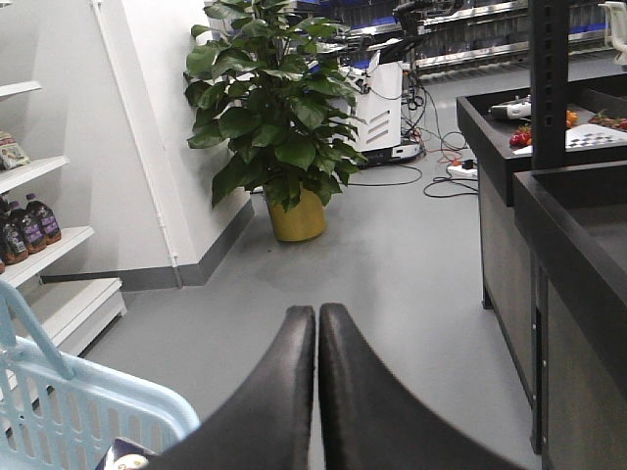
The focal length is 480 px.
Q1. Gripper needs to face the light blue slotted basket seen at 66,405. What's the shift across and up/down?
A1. Left 7.0 inches / down 7.1 inches.

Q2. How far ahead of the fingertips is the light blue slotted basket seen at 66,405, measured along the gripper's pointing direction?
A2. Around 7.0 inches.

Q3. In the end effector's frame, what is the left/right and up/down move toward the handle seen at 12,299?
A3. Left 7.8 inches / down 3.8 inches.

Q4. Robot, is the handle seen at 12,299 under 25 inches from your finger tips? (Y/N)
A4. Y.

